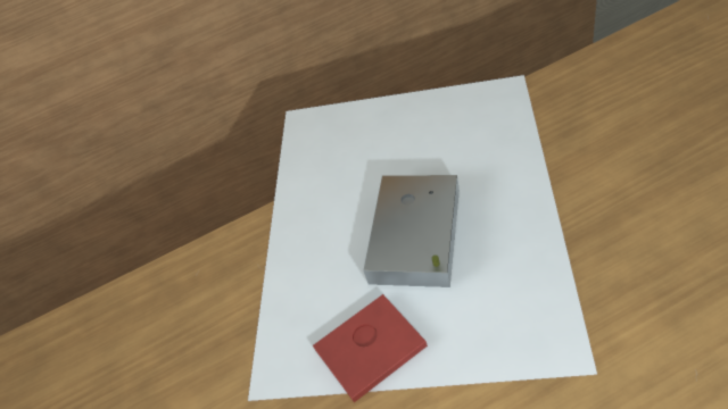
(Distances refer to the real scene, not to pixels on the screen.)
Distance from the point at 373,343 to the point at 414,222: 14.4 cm
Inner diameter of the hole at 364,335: 2.5 cm
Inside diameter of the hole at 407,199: 1.6 cm
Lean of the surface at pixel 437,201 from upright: 90 deg
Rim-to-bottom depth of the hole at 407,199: 0.5 cm
